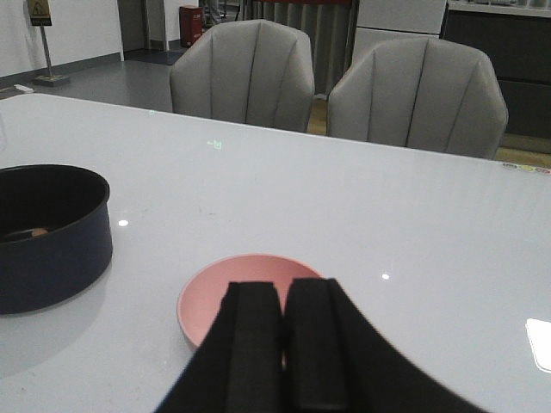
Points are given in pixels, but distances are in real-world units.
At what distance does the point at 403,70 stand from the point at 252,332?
121.5 centimetres

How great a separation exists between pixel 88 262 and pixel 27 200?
146 millimetres

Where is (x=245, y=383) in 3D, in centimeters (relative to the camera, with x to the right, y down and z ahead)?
(-0.6, 3.4, 7.8)

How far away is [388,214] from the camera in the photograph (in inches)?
24.50

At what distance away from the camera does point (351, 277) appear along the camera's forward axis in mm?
488

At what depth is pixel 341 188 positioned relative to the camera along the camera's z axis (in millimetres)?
695

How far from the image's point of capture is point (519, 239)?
0.578 metres

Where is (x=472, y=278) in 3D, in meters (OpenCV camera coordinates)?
(0.226, 0.095, 0.498)

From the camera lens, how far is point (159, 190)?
2.164 ft

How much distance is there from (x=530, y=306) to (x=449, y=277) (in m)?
0.085

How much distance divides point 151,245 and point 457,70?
96.9 centimetres

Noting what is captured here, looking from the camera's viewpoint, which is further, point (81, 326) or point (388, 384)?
point (81, 326)

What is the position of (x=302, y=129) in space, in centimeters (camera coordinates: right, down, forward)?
(6.9, -20.0, 123.4)

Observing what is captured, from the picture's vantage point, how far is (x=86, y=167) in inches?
28.51

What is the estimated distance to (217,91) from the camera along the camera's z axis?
1336mm

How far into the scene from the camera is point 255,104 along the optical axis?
1.342 m

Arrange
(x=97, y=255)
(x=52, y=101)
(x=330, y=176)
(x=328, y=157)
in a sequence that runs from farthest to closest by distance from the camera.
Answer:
(x=52, y=101) > (x=328, y=157) > (x=330, y=176) > (x=97, y=255)

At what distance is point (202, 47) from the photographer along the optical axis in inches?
50.88

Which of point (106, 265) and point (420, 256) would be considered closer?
point (106, 265)

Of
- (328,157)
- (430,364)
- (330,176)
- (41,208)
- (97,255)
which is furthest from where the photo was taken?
(328,157)

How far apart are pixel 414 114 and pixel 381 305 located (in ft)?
2.903

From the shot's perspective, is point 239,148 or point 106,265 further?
point 239,148

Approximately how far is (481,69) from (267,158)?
688 mm
